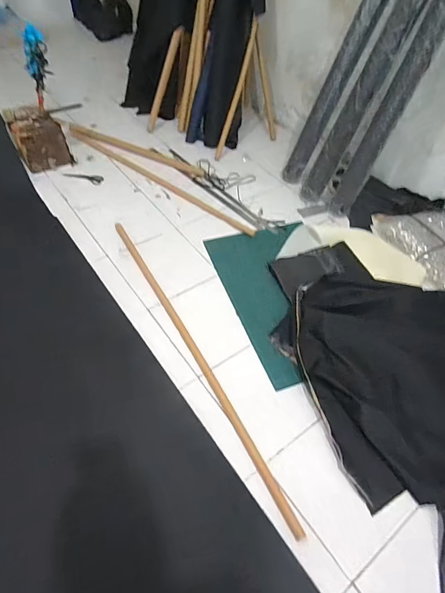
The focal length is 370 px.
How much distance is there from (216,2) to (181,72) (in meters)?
0.437

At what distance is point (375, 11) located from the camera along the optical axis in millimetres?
1627

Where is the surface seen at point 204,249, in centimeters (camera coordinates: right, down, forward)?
(-8.9, -23.5, 186.9)

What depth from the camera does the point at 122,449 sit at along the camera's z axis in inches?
53.24

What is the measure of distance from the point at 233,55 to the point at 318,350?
6.090ft

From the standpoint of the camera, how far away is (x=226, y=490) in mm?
1265

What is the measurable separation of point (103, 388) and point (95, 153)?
1609 mm

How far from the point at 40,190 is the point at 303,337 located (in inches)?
63.22

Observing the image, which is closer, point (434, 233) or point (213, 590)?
point (213, 590)

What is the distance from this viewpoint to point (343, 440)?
1.326 meters

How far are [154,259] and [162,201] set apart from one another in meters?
0.423

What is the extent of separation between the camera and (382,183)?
2.217 meters

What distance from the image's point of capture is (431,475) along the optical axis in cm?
125.0

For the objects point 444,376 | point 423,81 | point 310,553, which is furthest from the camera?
point 423,81

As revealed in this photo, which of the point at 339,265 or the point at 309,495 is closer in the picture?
the point at 309,495

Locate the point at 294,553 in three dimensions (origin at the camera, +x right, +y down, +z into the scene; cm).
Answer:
(21.8, 77.8, 112.2)

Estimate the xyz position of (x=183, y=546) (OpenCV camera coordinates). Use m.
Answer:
(-0.128, 0.833, 1.232)

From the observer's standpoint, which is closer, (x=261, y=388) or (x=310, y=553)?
(x=310, y=553)

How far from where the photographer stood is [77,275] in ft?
5.626

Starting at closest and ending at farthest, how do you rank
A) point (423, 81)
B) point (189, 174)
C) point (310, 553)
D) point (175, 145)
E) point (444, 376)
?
1. point (310, 553)
2. point (444, 376)
3. point (423, 81)
4. point (189, 174)
5. point (175, 145)

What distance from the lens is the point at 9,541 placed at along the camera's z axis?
3.859ft

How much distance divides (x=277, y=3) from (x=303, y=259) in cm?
158.3

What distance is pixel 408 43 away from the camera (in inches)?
61.78
